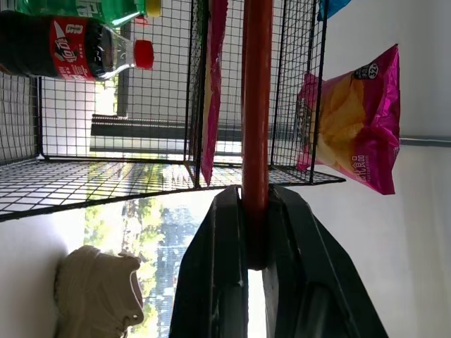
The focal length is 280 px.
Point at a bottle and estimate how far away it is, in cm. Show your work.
Pixel: (63, 47)
Edge pixels: (73, 79), (78, 17)
Apparent size = √((78 − 73)² + (79 − 17)²) = 62 px
Physical size ≈ 5.5 cm
Depth = focal length × physical size ÷ apparent size = 280 × 5.5 ÷ 62 = 24.8 cm
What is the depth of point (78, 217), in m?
0.518
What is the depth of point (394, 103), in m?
0.264
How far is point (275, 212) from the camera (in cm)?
8.0
